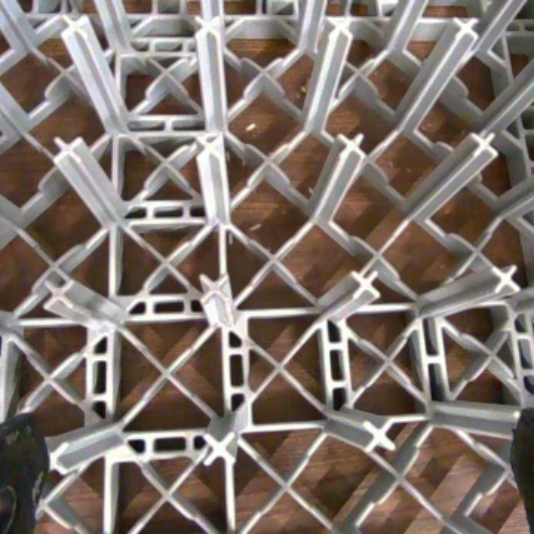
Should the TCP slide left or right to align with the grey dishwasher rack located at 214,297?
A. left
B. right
A
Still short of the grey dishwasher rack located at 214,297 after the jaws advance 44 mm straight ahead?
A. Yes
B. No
A
